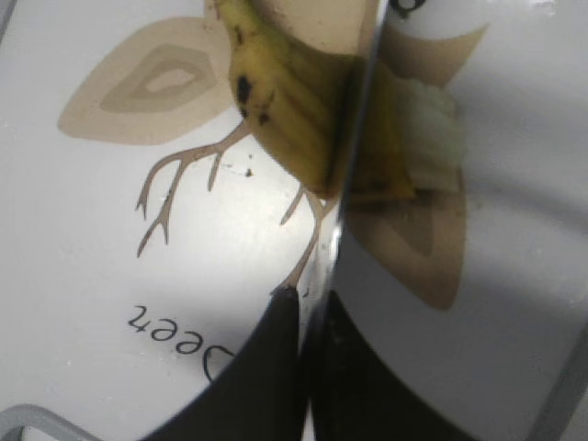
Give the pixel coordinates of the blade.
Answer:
[354, 138]

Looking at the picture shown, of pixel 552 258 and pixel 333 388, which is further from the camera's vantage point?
pixel 552 258

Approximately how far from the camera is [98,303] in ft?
0.467

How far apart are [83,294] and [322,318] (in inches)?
3.31

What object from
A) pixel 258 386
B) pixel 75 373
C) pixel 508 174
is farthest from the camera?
pixel 75 373

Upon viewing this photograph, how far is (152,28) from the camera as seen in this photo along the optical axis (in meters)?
0.131

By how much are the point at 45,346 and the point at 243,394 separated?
0.104 metres

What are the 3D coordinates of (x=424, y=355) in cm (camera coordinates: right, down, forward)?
(3.7, 4.3, 13.2)

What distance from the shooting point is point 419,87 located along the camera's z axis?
0.400 feet

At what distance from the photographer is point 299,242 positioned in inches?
5.22

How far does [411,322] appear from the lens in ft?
0.432

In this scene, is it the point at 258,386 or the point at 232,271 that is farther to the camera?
the point at 232,271

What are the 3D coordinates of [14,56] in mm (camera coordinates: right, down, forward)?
(-87, -46, 139)

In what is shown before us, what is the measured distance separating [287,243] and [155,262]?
4.1 centimetres

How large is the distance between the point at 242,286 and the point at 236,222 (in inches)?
0.76

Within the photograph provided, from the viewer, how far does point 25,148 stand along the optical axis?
0.141m

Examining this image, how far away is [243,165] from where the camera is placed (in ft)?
0.434

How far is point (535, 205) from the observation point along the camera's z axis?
0.125 metres
